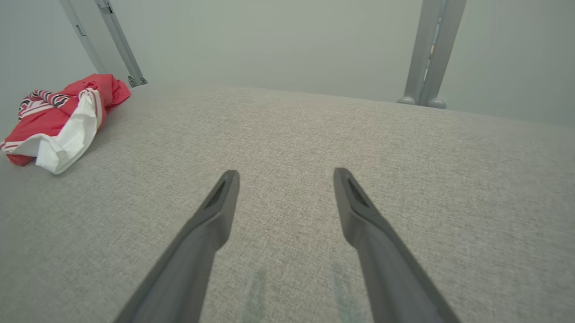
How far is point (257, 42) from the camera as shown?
65.5 centimetres

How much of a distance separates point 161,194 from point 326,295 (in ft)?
0.53

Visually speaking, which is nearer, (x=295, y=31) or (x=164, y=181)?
(x=164, y=181)

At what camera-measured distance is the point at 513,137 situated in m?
0.24

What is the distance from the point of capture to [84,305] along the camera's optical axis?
148 mm

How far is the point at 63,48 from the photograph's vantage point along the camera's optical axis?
0.70 meters

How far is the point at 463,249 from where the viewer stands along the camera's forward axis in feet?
0.49

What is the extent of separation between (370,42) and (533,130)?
1.263 feet

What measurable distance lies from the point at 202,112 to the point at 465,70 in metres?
0.54

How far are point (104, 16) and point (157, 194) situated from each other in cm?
94.2

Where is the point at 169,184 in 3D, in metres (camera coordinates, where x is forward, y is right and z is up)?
(0.220, -0.110, -0.021)

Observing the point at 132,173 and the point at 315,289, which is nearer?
the point at 315,289

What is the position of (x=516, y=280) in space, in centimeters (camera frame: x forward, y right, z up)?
(13.3, 12.7, -6.6)

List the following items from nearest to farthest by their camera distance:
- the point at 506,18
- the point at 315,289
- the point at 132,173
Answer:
the point at 315,289, the point at 132,173, the point at 506,18

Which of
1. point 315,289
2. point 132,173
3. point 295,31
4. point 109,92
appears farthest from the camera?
point 295,31

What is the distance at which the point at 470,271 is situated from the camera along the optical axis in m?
0.14

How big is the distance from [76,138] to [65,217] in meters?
0.11

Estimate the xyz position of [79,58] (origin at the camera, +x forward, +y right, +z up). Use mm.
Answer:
(745, -693, 344)

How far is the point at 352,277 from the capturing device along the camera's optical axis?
0.14m

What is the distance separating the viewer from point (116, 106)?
1.295ft

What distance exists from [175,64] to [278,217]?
84.8cm

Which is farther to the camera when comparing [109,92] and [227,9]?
[227,9]

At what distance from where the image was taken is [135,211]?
200mm
